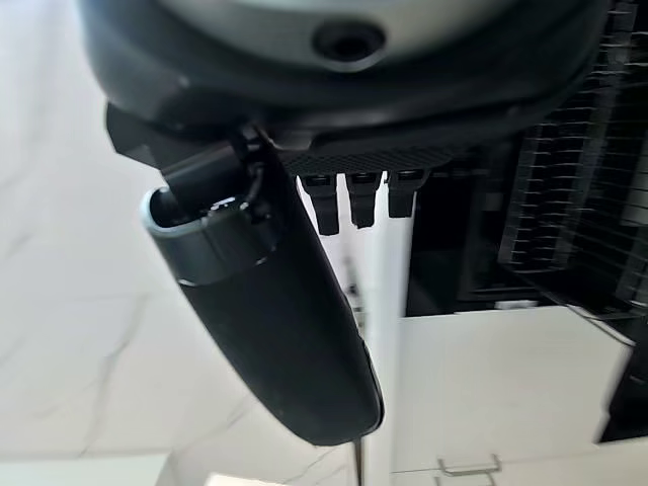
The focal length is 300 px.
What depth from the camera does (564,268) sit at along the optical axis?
48.4 cm

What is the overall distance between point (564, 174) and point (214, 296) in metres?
0.54

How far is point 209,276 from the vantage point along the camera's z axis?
2.42 inches

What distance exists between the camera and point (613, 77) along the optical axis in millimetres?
387

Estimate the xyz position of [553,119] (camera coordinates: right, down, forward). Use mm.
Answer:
(305, -179, 406)

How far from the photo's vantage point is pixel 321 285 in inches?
2.79

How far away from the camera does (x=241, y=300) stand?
0.06 m

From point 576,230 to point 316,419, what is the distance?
21.36 inches

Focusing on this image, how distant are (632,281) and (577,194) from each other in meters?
0.17

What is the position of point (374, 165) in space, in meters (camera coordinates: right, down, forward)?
(0.014, -0.025, 0.085)

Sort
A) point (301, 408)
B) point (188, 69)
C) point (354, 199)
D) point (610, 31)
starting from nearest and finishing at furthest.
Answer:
point (188, 69)
point (301, 408)
point (354, 199)
point (610, 31)

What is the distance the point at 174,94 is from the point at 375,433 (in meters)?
0.62

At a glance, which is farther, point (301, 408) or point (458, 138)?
point (301, 408)

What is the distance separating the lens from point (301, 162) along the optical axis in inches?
3.11

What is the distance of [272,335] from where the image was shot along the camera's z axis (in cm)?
7.0

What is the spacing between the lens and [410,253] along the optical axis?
0.45 meters

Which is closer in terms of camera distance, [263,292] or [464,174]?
[263,292]

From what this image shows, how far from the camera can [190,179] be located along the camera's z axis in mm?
58

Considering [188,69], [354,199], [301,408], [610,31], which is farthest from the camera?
[610,31]

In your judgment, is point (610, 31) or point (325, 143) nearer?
point (325, 143)

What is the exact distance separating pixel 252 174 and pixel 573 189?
0.54 meters

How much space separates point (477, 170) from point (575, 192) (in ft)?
0.51

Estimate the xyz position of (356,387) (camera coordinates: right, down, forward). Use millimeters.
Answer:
(9, 38, 88)
